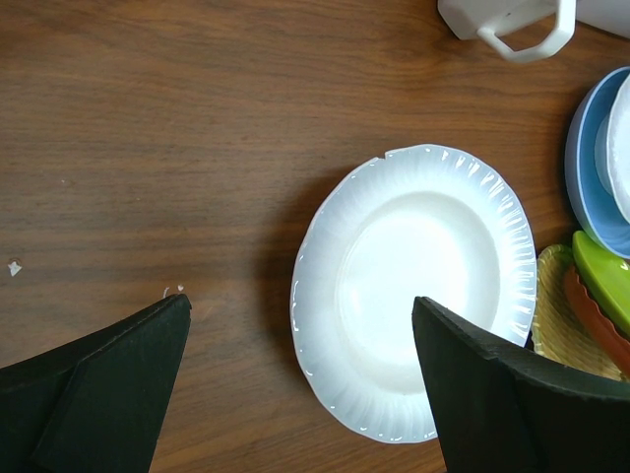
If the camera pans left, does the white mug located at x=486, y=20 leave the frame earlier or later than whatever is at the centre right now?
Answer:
earlier
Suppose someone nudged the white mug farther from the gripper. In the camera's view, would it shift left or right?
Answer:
right
